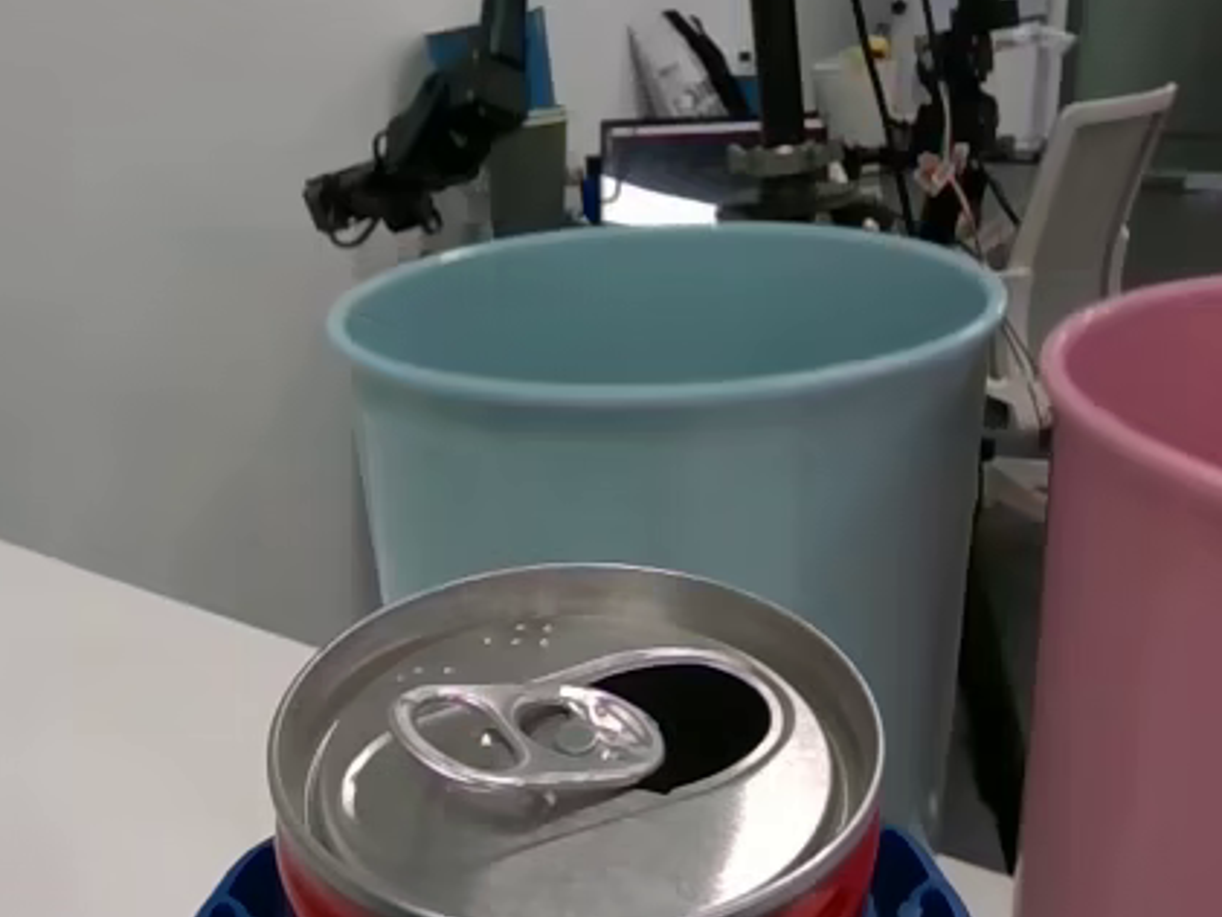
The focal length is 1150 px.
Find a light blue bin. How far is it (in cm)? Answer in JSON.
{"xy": [828, 430], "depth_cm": 21.7}
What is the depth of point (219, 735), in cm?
49.7
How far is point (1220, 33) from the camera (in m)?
5.95
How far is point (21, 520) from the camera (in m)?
1.43
